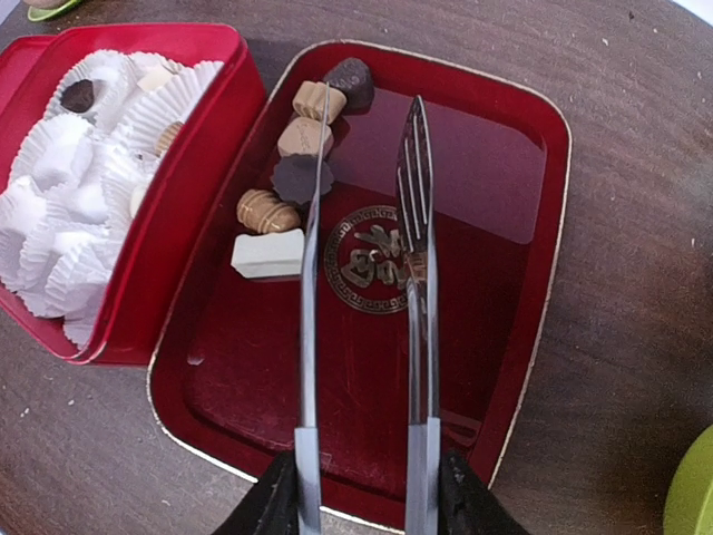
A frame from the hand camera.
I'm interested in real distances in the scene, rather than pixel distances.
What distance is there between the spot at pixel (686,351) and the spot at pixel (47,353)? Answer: Roughly 40.1 cm in a straight line.
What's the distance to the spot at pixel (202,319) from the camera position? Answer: 18.1 cm or so.
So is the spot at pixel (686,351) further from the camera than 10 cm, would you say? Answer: Yes
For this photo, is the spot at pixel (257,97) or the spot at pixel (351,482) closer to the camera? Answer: Should be the spot at pixel (351,482).
